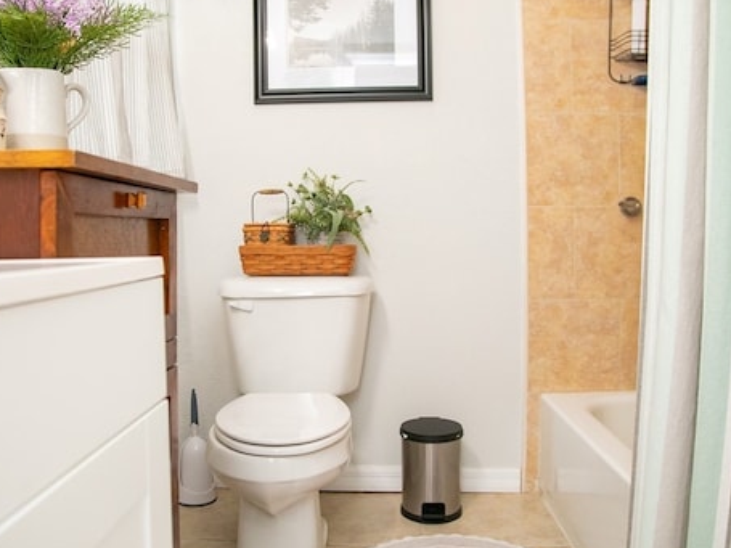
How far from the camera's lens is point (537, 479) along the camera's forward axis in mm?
2324

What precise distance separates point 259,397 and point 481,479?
94cm

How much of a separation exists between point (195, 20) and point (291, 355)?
4.13 ft

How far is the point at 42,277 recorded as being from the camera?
1.56ft

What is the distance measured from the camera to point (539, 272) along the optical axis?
228 centimetres

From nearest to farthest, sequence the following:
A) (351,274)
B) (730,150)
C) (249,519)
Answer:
(730,150), (249,519), (351,274)

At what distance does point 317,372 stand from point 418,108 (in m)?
1.00

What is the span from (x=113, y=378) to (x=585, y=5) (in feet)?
7.16

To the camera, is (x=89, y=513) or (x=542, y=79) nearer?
(x=89, y=513)

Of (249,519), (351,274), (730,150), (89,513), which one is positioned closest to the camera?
(89,513)

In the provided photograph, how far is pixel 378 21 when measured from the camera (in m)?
2.25

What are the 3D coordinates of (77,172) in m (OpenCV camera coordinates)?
(-0.43, -0.15, 0.92)

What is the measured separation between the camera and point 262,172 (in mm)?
2276

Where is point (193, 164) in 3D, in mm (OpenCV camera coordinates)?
(-631, -400, 2274)

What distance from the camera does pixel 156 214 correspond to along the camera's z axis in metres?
1.25

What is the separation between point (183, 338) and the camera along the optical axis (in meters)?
2.32

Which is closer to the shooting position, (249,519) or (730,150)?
(730,150)

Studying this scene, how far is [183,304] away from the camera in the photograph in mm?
2310

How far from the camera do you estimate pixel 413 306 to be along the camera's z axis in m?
2.31

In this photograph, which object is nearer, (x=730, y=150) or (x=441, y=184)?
(x=730, y=150)

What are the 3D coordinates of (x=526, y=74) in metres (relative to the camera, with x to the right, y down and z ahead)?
(0.57, -0.70, 2.25)

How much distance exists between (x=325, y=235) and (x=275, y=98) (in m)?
0.53

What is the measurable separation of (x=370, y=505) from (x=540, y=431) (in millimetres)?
666
